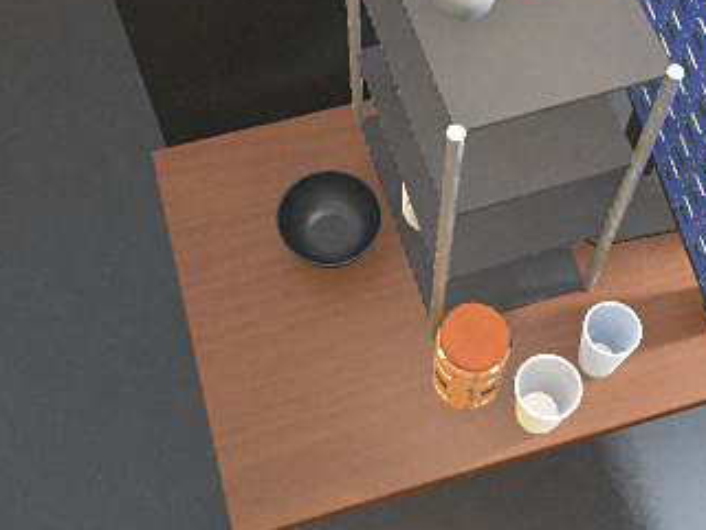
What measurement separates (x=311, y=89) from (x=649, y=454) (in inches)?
39.86

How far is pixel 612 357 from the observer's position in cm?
122.6

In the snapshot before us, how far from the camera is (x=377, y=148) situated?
1451 millimetres

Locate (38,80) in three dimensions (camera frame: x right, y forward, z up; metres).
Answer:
(-0.751, 2.635, 0.444)

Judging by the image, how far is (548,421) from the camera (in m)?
1.211

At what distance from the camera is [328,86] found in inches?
77.79

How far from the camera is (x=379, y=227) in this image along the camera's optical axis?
53.30 inches

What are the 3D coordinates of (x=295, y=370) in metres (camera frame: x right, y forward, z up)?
(-0.068, 1.338, -0.126)

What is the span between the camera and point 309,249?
4.577ft

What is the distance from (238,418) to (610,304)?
45.5 cm

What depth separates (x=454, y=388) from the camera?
1.242m

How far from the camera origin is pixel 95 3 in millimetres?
2723

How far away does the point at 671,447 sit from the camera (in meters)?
2.235

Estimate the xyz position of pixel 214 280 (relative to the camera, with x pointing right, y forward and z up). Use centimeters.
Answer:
(-17.3, 138.8, -1.8)
